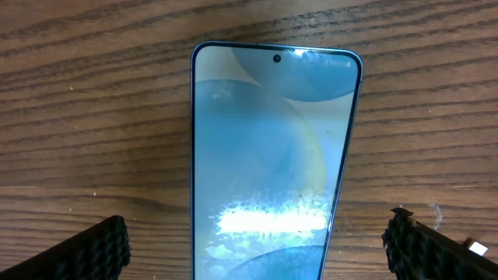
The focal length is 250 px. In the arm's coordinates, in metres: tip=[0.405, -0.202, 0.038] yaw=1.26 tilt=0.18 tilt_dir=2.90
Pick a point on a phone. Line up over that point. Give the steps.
Phone: at (274, 98)
Where the gripper would land: (248, 187)
Gap right in the picture: about 0.011 m
Gap up in the picture: about 0.044 m
Picture right, in the arm's axes = (cos(yaw), sin(yaw)) = (cos(1.26), sin(1.26)) = (0.306, 0.952)
Picture up, in the arm's axes = (-sin(yaw), cos(yaw)) = (-0.952, 0.306)
Move = gap right * picture right + gap up * picture up = 0.011 * (0.306, 0.952) + 0.044 * (-0.952, 0.306) = (-0.039, 0.024) m
Target = tip + move = (0.405, -0.202) + (-0.039, 0.024) = (0.366, -0.178) m
Length of the move = sqrt((-0.039)^2 + 0.024^2) = 0.046 m
Lined up before the move (within 0.02 m)? 0.046 >= 0.02, so no
